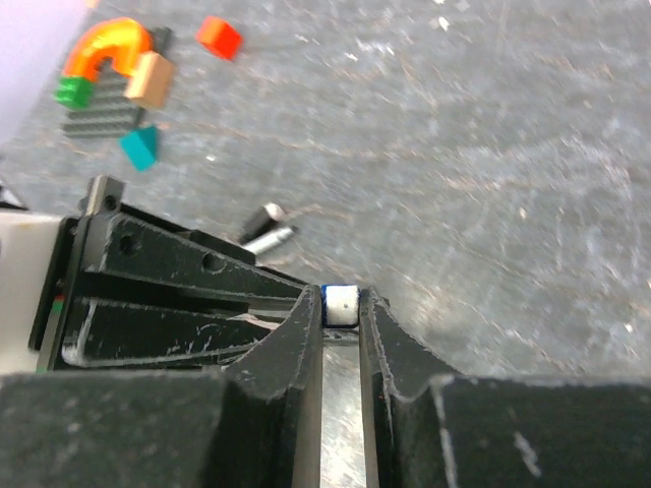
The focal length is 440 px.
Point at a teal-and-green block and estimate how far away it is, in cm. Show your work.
Pixel: (138, 142)
Endpoints: (134, 130), (154, 162)
Size in pixels = sqrt((154 - 134)^2 + (162 - 130)^2) = 38 px
True size ≈ 3.4 cm
Depth = focal length * true size / size in pixels = 440 * 3.4 / 38 = 39.4 cm
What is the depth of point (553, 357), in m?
0.227
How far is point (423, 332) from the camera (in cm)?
26.1
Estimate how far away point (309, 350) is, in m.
0.091
